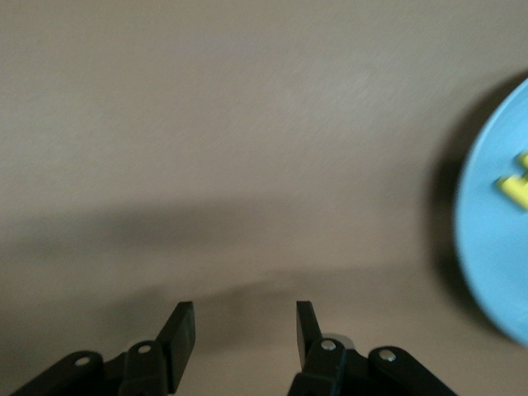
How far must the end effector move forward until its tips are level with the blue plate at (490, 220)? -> Looks like 5.0 cm.
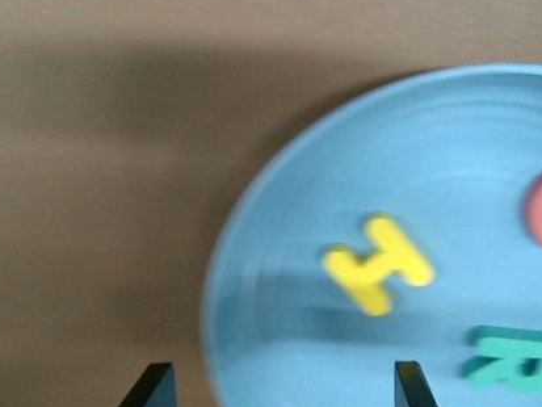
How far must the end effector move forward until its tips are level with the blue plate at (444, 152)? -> Looks like 2.7 cm.
